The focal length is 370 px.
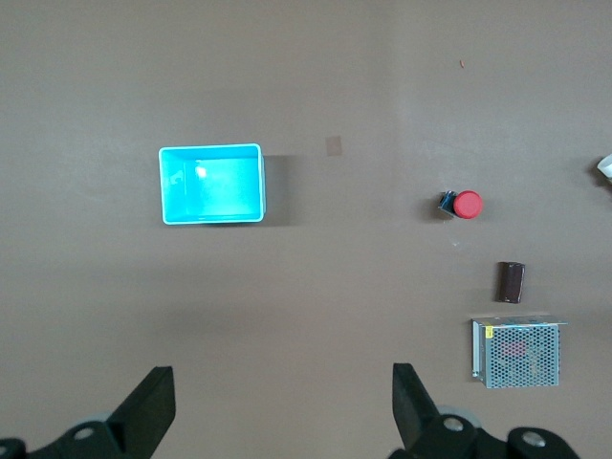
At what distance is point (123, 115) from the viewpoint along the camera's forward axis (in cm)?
58.4

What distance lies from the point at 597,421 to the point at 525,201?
1.244ft

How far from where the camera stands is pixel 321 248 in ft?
1.939

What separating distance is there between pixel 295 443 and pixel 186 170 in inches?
19.09

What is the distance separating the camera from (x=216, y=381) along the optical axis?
616mm

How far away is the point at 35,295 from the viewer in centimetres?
61.5

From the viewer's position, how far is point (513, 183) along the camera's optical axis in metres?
0.572

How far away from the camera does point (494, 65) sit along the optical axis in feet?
1.830

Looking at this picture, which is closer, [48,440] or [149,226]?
[149,226]

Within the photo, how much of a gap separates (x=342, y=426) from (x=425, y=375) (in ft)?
0.531

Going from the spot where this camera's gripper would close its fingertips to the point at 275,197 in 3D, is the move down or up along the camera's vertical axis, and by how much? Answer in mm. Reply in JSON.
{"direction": "up", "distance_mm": 119}

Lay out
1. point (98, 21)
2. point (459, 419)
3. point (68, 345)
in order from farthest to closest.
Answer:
point (68, 345), point (98, 21), point (459, 419)

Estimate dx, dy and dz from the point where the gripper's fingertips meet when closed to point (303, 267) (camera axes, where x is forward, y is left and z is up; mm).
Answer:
(430, -2, 8)

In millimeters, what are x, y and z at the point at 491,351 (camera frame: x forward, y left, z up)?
(559, -278, -179)

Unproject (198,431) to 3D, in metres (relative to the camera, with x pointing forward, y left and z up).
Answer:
(0.625, 0.188, -0.337)

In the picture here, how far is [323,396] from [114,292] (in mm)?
387

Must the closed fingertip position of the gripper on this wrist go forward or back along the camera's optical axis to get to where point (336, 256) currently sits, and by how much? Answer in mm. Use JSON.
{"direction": "forward", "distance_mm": 427}

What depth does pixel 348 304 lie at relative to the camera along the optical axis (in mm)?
597

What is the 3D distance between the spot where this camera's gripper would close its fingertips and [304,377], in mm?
479

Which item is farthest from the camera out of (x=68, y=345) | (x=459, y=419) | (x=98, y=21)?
(x=68, y=345)

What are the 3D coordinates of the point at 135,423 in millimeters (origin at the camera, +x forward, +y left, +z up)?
(116, 55, -60)

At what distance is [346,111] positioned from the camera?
1.876ft

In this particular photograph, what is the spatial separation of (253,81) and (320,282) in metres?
0.332

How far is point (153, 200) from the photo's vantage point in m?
0.594

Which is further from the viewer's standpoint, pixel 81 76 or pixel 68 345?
pixel 68 345

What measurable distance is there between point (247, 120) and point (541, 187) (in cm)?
47.0
